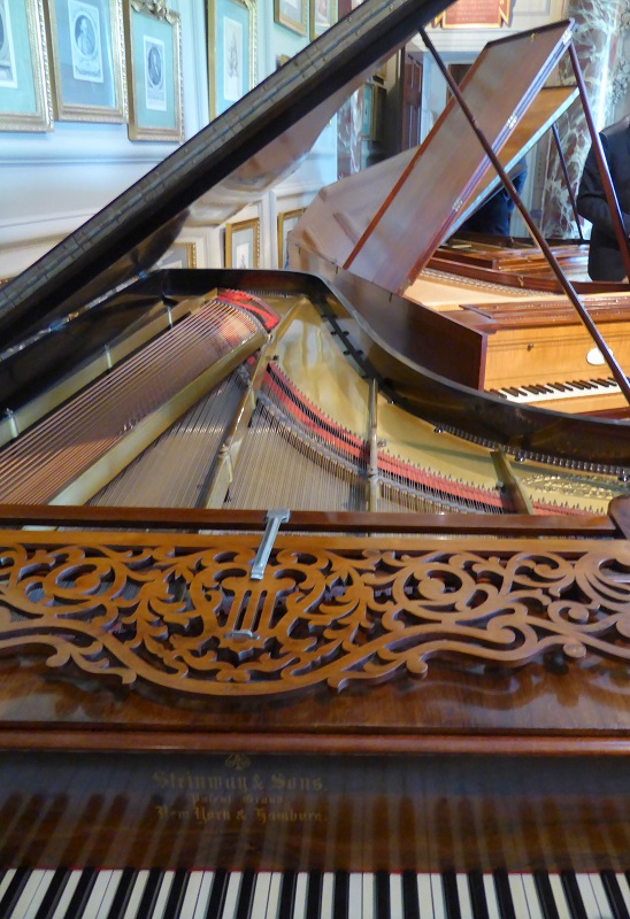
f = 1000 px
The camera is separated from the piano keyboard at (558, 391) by 3.25 m.
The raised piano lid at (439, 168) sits 3.58 m from the camera.
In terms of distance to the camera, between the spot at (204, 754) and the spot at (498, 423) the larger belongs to the spot at (498, 423).
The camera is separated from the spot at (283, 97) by 1.96 m.
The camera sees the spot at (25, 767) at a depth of 1.61 m.
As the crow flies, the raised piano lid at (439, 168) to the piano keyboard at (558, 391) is 0.95 m.
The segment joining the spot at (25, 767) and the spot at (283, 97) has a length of 1.32 m.
